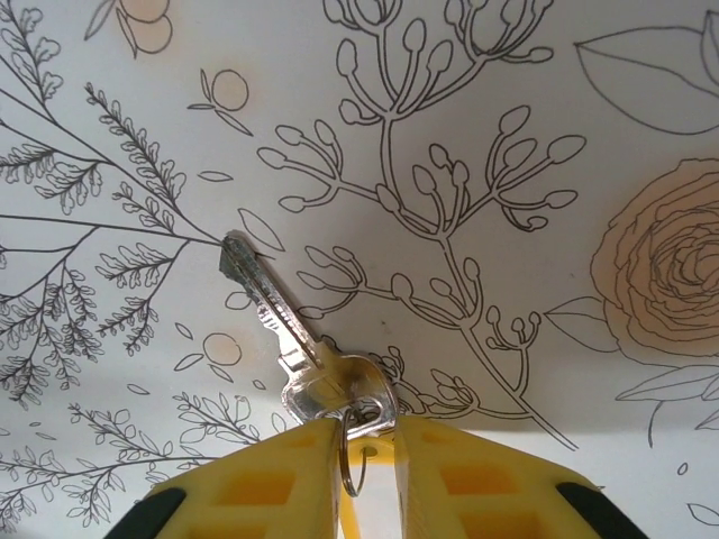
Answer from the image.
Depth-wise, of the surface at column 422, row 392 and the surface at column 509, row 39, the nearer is the surface at column 509, row 39.
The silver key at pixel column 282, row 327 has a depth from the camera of 94 mm.
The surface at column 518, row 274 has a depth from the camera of 82 mm.
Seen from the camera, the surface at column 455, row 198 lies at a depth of 78 mm.
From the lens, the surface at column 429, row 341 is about 90 mm away.
